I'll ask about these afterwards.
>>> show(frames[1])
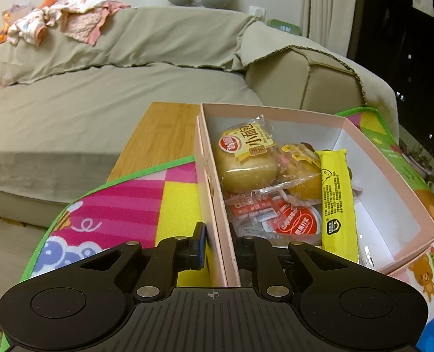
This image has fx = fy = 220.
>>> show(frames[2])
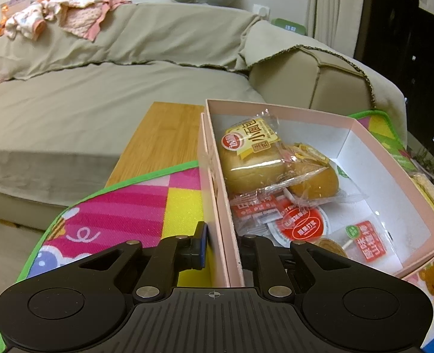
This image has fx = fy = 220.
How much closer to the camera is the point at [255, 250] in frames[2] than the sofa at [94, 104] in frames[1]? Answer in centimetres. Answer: 40 cm.
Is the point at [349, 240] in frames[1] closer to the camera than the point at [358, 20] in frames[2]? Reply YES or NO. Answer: YES.
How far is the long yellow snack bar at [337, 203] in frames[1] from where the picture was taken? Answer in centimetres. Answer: About 15 cm.
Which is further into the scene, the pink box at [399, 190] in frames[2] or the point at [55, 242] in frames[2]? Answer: The pink box at [399, 190] in frames[2].
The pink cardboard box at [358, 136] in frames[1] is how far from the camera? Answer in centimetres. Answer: About 22 cm.
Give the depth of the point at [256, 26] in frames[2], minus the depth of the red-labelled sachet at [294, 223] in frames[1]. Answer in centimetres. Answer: 52 cm.
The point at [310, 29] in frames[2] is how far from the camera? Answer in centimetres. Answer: About 76 cm.
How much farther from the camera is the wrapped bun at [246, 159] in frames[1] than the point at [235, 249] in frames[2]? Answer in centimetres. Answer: 8 cm.
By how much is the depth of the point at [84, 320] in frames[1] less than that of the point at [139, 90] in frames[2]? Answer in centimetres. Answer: 51 cm.
